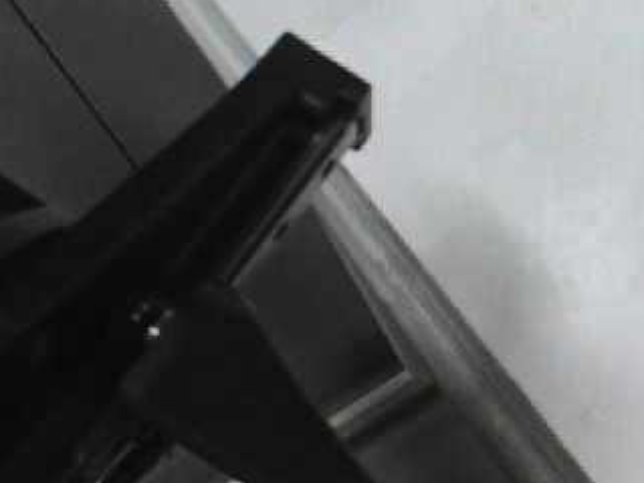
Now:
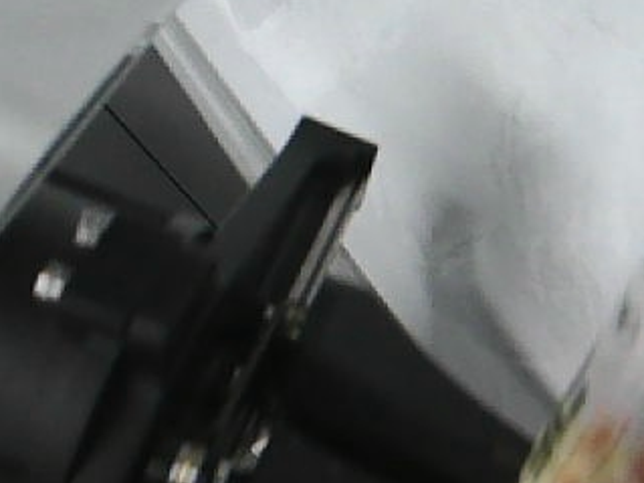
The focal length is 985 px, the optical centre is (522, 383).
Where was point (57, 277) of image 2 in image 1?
moved
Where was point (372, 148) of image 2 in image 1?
moved
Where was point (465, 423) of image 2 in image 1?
moved
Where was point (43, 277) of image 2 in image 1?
moved
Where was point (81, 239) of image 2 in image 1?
moved
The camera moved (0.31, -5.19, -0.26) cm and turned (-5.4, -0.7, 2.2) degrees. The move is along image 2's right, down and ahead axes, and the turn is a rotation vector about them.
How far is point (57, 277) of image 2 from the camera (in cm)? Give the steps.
Same point in image 1: it moved, so can't triangulate
Depth ≈ 14.8 cm
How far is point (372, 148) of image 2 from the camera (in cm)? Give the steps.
Same point in image 1: it moved, so can't triangulate
Depth ≈ 22.5 cm
